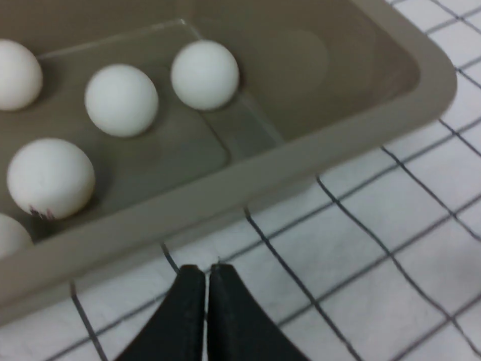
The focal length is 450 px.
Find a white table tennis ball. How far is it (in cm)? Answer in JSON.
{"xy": [2, 67], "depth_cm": 25.7}
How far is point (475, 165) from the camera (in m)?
0.277
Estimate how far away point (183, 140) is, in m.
0.274
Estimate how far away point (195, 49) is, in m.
0.268
